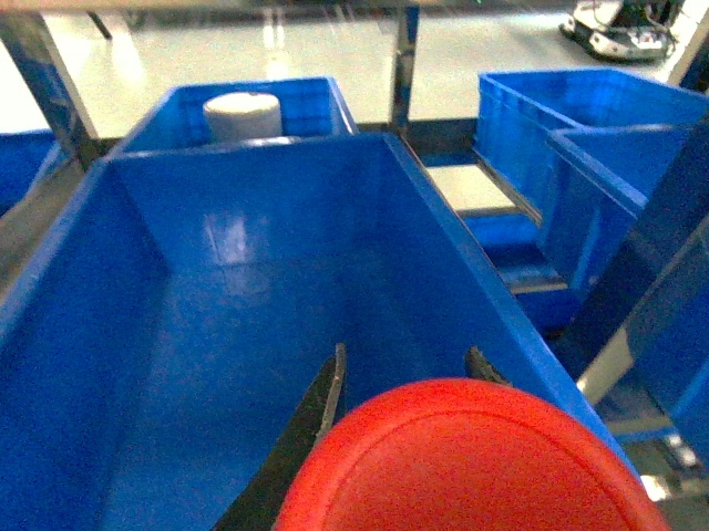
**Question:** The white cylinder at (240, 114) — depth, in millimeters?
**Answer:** 809 millimeters.

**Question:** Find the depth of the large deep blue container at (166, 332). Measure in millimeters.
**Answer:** 527 millimeters.

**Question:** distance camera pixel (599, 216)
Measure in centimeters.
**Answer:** 50.6 centimeters.

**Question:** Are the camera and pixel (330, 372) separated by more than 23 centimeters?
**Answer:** No.

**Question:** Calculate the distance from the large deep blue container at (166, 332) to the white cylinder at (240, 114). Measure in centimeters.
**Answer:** 45.7 centimeters.

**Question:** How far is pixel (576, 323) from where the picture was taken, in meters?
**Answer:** 0.344 meters.

